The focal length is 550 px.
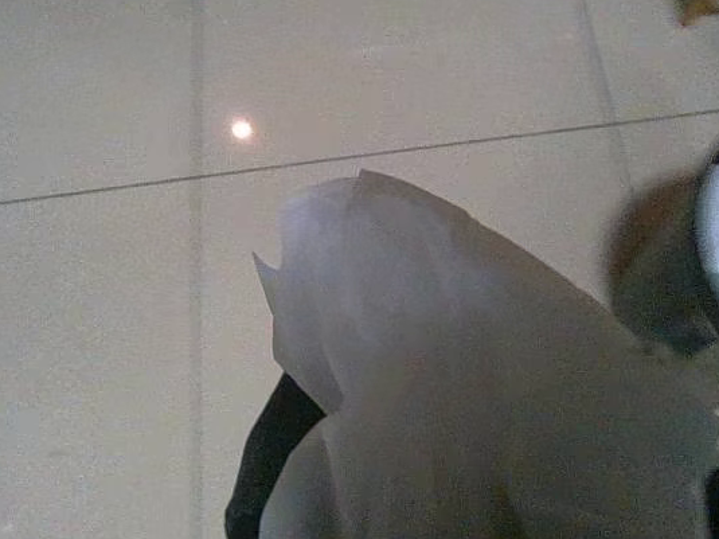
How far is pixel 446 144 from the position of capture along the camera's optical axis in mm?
725

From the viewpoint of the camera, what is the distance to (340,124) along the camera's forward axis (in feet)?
2.469

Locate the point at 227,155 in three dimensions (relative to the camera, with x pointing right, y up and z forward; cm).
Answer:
(-18.3, 15.8, 76.0)

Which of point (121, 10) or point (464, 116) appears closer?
point (464, 116)

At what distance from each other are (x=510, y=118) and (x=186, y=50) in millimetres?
487

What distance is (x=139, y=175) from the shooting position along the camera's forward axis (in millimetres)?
767

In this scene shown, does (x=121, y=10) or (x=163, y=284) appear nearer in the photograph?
(x=163, y=284)

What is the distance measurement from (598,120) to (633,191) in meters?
0.108

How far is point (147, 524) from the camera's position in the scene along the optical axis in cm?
64.5

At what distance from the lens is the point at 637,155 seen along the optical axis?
2.261ft

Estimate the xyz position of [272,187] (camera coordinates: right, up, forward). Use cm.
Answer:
(-11.8, 11.0, 73.9)

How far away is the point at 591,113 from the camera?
71.3 cm

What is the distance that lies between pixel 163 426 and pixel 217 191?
31.2 cm

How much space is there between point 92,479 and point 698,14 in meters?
0.990

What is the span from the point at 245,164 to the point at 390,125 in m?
0.207

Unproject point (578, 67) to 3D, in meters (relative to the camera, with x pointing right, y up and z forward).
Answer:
(0.299, 0.275, 0.735)

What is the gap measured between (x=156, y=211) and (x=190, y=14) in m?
0.323

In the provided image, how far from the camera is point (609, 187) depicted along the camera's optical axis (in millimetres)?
680

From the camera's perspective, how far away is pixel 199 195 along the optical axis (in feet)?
2.455

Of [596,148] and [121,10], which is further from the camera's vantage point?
[121,10]

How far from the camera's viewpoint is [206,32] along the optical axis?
2.683 feet
